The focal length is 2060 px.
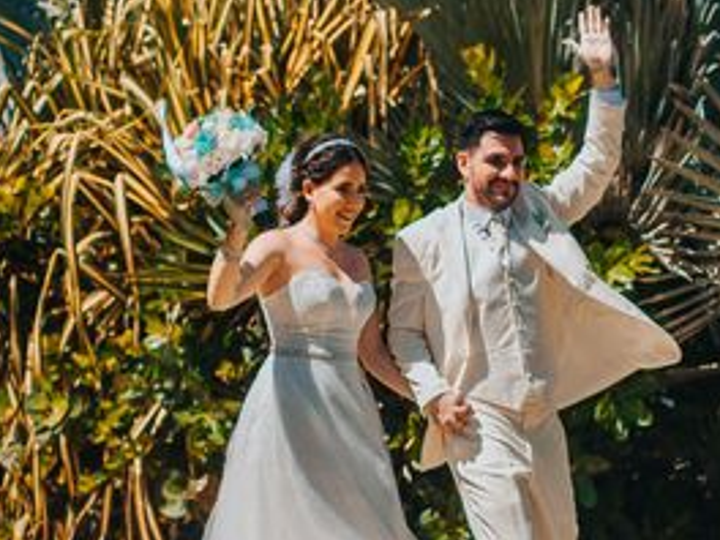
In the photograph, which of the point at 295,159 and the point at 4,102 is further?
the point at 4,102

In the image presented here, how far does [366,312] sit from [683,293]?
3.14 metres

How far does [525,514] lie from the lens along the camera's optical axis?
5703 mm

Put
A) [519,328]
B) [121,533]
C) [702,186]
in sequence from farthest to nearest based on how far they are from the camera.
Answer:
1. [121,533]
2. [702,186]
3. [519,328]

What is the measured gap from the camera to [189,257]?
9.05 metres

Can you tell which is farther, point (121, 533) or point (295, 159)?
point (121, 533)

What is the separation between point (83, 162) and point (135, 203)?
51 centimetres

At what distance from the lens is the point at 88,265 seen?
9652mm

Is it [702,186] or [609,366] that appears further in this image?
[702,186]

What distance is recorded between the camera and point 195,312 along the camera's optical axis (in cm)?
904

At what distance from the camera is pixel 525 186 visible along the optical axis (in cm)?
597

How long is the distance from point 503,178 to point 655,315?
3.10 metres

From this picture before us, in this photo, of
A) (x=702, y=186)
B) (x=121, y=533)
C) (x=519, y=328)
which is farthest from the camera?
(x=121, y=533)

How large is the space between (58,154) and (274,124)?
1.70 meters

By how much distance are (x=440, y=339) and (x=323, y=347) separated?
1.24 feet

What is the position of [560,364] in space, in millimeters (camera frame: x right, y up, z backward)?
(593, -278, -6057)

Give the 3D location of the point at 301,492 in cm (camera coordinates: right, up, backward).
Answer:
(-17, -63, -588)

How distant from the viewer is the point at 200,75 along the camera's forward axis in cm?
946

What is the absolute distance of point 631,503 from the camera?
9.52m

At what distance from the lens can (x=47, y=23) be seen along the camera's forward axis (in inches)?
488

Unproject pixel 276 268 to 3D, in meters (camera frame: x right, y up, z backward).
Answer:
(-0.24, 0.00, -5.97)

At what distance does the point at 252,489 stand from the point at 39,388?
13.1 ft

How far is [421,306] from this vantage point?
232 inches
